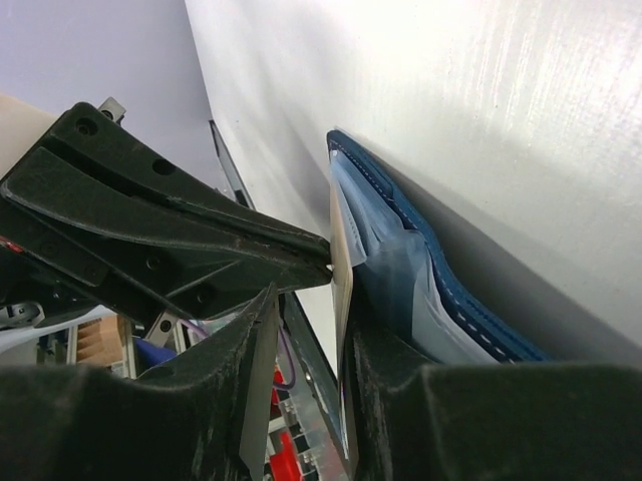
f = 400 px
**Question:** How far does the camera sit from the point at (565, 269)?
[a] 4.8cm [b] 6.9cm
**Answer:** b

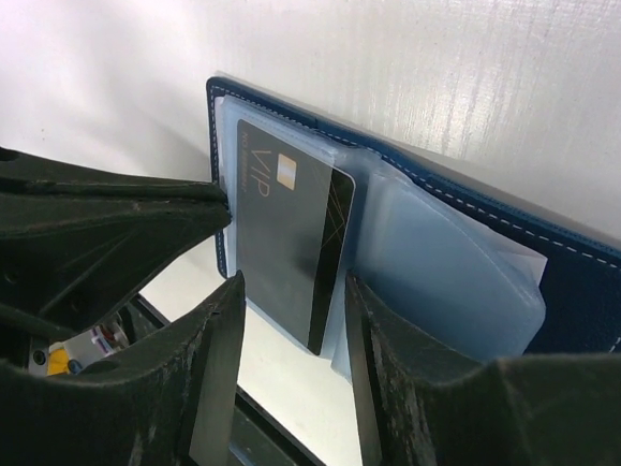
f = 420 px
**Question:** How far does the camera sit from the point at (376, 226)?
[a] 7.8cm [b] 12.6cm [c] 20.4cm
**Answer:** b

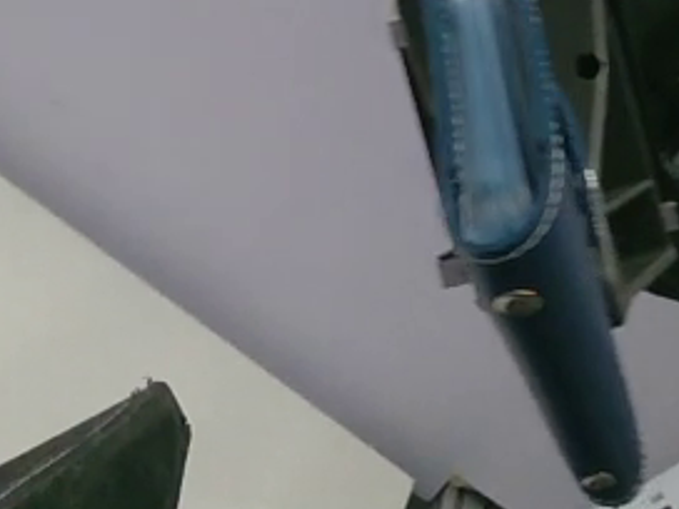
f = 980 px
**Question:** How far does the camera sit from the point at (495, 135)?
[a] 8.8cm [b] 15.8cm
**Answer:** b

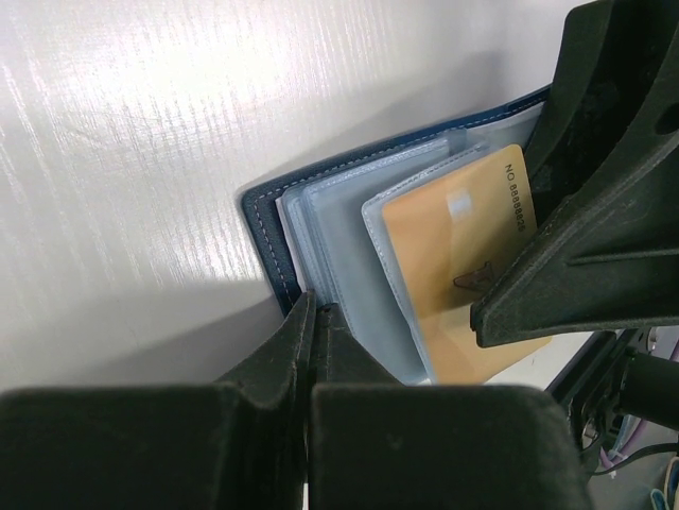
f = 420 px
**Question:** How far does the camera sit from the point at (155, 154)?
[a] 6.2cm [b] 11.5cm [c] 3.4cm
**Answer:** b

